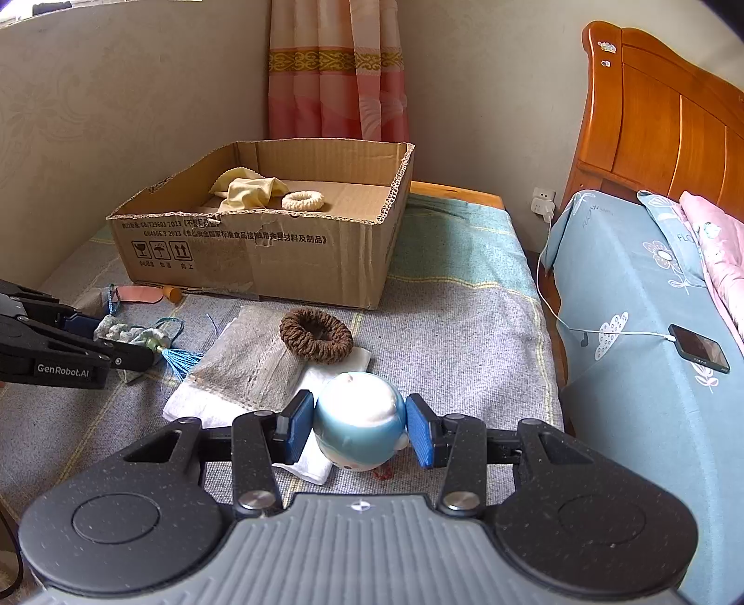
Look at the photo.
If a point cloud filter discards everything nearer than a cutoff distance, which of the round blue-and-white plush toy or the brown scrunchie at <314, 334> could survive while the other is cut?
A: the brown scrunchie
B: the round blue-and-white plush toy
A
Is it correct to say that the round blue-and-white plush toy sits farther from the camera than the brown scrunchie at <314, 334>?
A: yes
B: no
B
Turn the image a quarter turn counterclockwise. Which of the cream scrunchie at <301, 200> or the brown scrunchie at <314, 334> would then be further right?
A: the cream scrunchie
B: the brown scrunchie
B
